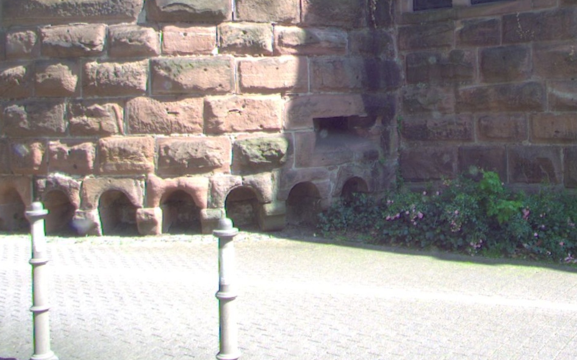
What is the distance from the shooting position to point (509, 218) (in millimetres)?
5790

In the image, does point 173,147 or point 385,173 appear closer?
point 173,147

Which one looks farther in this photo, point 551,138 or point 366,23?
point 366,23

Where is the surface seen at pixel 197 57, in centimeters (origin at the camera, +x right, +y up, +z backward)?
(-101, 134, -695)

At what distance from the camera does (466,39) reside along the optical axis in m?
7.19

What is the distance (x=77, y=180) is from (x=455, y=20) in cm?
488

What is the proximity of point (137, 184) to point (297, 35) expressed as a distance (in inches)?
96.6

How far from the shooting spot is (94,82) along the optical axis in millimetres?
7089

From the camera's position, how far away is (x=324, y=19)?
7212 millimetres

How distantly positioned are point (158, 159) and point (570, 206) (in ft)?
15.5

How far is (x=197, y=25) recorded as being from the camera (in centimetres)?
694

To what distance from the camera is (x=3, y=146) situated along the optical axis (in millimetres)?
7775

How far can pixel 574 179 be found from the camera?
21.3 ft

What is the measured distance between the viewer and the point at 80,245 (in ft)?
22.9

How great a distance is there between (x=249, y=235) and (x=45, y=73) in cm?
292

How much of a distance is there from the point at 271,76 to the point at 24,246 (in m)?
3.16

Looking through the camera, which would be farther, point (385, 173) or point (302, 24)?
point (385, 173)

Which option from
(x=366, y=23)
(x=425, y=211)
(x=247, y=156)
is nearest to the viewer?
(x=425, y=211)

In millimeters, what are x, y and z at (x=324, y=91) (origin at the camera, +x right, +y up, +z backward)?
(449, 1051, -7319)

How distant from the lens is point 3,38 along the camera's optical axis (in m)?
7.61

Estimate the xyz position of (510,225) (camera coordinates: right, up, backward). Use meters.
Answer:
(2.30, -0.47, -6.00)

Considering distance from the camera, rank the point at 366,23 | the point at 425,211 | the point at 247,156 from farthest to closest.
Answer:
the point at 366,23, the point at 247,156, the point at 425,211

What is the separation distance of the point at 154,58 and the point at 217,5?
0.91m
